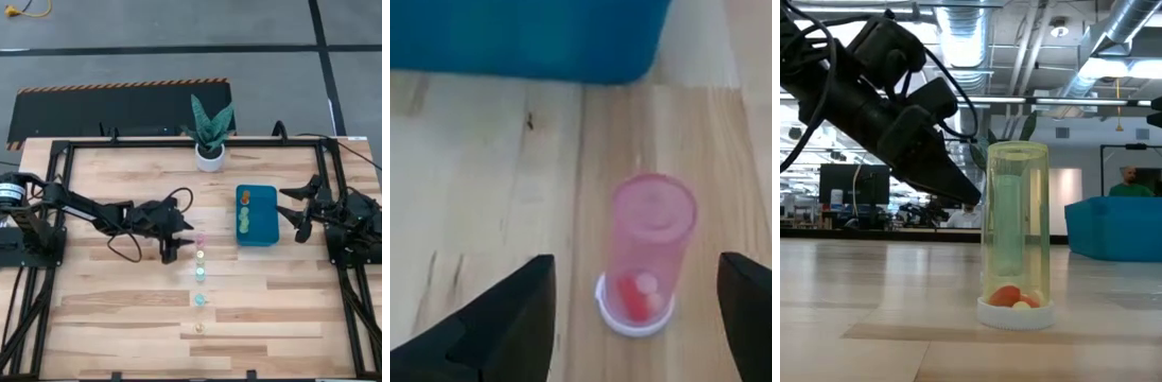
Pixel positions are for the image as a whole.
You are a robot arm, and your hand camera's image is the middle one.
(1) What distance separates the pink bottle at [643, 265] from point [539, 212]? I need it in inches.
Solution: ~2.9 inches
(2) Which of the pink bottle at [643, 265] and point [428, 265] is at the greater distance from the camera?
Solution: It would be point [428, 265].
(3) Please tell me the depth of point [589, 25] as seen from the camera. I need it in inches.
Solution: Point [589, 25] sits about 8.1 inches away.
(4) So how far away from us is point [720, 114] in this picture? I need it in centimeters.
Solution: 22.5 centimeters from the camera.
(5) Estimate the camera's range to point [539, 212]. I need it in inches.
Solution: 7.6 inches from the camera.
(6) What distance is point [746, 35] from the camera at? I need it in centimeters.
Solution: Estimated at 25.8 centimeters.
